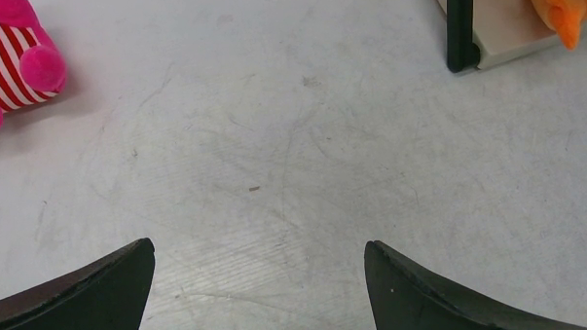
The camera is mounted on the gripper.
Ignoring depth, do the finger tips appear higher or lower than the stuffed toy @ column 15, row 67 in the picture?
lower

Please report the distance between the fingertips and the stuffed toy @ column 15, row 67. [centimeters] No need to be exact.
32 cm

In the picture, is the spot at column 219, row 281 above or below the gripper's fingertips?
below

